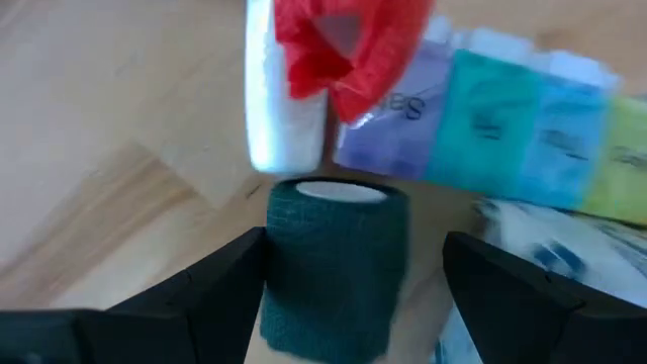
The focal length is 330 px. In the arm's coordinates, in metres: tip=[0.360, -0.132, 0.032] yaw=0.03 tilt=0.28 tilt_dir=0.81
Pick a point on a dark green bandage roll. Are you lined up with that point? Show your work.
Dark green bandage roll: pixel (335, 264)
Spot straight below the gripper: (356, 242)
Gap right in the image ≈ -0.010 m
Gap up in the image ≈ -0.002 m
Image right, in the arm's axes = (cos(yaw), sin(yaw)) = (cos(0.03), sin(0.03)) = (1.000, 0.030)
Image up, in the arm's axes = (-sin(yaw), cos(yaw)) = (-0.030, 1.000)
Move = gap right * image right + gap up * image up = -0.010 * (1.000, 0.030) + (-0.002) * (-0.030, 1.000) = (-0.010, -0.002) m
New position = tip + move = (0.360, -0.132) + (-0.010, -0.002) = (0.350, -0.134) m
Distance to move = sqrt((-0.010)^2 + (-0.002)^2) = 0.010 m
Lined up (within 0.02 m)? 0.010 < 0.02, so yes
